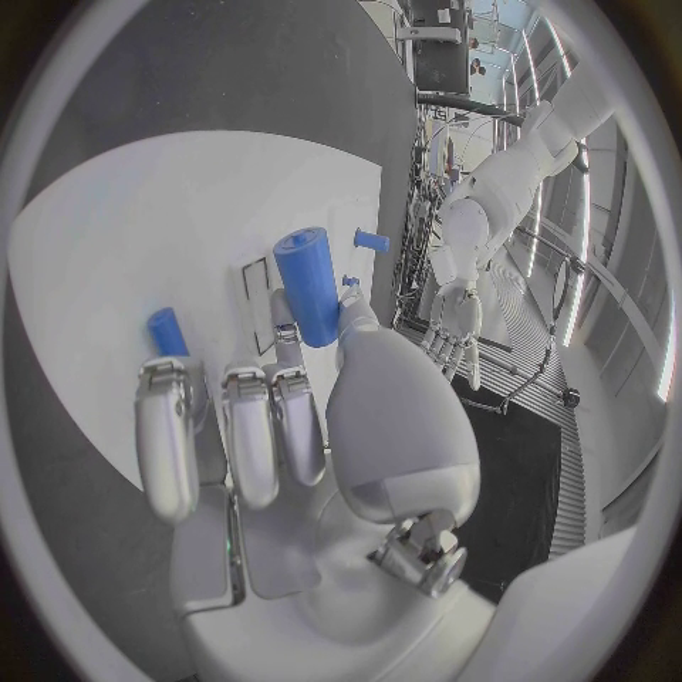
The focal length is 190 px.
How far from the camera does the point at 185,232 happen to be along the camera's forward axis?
0.248ft

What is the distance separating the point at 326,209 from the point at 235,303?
116 mm

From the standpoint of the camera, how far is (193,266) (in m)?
0.09

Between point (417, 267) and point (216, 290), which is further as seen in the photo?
point (417, 267)

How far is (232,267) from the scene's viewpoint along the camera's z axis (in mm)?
107

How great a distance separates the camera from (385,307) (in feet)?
1.81

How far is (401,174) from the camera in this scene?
379 millimetres

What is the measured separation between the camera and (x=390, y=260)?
469mm

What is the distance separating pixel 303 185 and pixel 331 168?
0.05 metres

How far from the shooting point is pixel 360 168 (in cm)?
21.0

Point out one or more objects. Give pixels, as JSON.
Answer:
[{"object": "blue plastic cylinder", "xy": [309, 286]}]

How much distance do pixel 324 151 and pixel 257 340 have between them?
0.15 m

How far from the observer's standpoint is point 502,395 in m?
0.76

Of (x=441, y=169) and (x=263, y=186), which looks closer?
(x=263, y=186)

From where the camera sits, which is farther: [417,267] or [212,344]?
[417,267]

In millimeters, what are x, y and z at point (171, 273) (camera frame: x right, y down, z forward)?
(-83, -27, 75)

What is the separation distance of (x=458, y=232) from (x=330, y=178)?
22.6 cm

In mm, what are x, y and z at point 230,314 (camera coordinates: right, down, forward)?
(-68, -13, 115)
